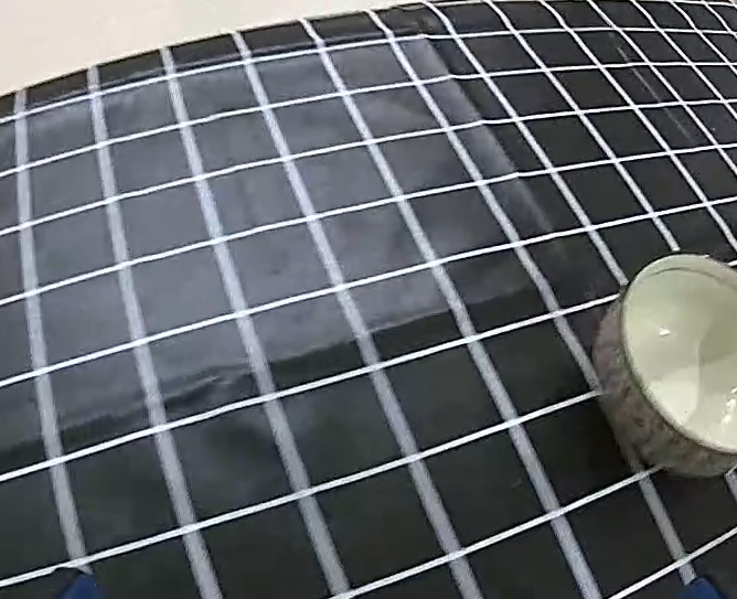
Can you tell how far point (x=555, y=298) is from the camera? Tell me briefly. The range from the camera to point (x=555, y=298) is 34.6 centimetres.
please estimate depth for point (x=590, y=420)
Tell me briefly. Along the camera's viewing axis, point (x=590, y=420) is 30.9 centimetres out.
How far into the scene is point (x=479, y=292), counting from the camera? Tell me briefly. Point (x=479, y=292) appears at a camera distance of 34.2 centimetres.
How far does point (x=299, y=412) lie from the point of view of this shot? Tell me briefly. The range from the camera to point (x=299, y=412) is 29.6 centimetres.
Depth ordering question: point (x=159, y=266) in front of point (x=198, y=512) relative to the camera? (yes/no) No
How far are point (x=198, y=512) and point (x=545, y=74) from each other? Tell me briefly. In the real scene, point (x=198, y=512) and point (x=545, y=74) are separated by 37.1 centimetres, point to point.
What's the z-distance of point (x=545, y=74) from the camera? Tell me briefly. The distance between the lens and point (x=545, y=74) is 45.4 centimetres.
